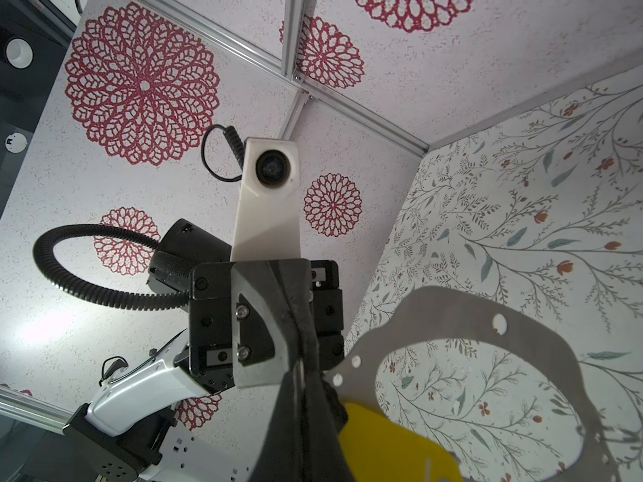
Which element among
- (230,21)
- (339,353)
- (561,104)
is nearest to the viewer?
(339,353)

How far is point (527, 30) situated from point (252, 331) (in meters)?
0.51

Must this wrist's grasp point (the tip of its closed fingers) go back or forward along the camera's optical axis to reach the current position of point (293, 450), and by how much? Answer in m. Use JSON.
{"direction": "back", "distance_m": 0.033}

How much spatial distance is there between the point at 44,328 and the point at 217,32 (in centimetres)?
85.0

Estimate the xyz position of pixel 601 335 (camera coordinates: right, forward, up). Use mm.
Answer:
(246, 258, -78)

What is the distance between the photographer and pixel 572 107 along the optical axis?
376 millimetres

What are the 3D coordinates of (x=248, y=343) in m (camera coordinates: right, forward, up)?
(-0.035, 0.126, -0.045)

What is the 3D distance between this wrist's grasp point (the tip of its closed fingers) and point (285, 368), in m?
0.008

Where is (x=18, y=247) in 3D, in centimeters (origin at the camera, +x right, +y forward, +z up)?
(-77.5, 63.4, -1.5)

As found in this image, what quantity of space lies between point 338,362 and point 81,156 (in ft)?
2.71

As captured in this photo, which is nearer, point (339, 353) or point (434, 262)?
point (339, 353)

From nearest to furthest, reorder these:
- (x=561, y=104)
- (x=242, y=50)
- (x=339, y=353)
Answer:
1. (x=339, y=353)
2. (x=561, y=104)
3. (x=242, y=50)

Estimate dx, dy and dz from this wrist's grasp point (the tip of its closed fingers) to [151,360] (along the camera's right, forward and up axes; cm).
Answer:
(-18.3, 19.6, -7.7)

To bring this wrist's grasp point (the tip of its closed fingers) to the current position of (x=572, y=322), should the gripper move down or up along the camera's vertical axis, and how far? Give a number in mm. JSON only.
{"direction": "down", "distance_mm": 26}

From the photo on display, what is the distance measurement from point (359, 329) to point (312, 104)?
1.895ft

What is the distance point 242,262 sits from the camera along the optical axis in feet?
0.49

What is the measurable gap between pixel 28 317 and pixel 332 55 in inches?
38.31

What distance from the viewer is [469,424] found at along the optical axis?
1.099ft

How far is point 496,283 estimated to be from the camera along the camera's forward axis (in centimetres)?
37.8

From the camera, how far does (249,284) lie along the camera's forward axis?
13.1 cm

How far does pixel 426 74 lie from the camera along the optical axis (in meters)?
0.53

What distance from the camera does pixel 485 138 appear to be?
0.52 meters

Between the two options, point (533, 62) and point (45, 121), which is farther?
point (45, 121)

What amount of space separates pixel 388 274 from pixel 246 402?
0.53 metres

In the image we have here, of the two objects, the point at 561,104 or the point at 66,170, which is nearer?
the point at 561,104

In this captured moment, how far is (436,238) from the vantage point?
0.54 meters

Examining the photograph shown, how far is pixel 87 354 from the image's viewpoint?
68.4 cm
